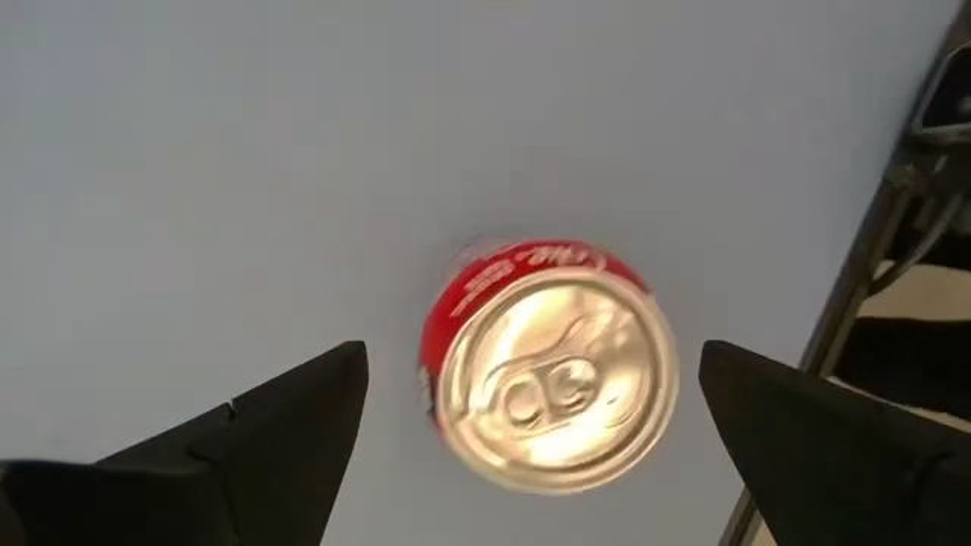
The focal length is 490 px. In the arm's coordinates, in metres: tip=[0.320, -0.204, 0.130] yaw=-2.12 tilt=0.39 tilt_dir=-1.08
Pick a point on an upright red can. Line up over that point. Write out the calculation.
Upright red can: at (548, 364)
Where the gripper would land: (535, 362)
Offset right in the image: about 0.001 m
Offset up in the image: about 0.001 m
Image right, in the arm's axes = (cos(yaw), sin(yaw)) = (cos(-2.12), sin(-2.12)) = (-0.522, -0.853)
Image up, in the arm's axes = (-sin(yaw), cos(yaw)) = (0.853, -0.522)
Move = offset right * image right + offset up * image up = 0.001 * (-0.522, -0.853) + 0.001 * (0.853, -0.522) = (0.000, -0.001) m
Target = tip + move = (0.320, -0.204) + (0.000, -0.001) = (0.320, -0.205) m
Distance to move = sqrt(0.000^2 + (-0.001)^2) = 0.001 m
Lined up before the move (within 0.02 m)? 0.001 < 0.02, so yes
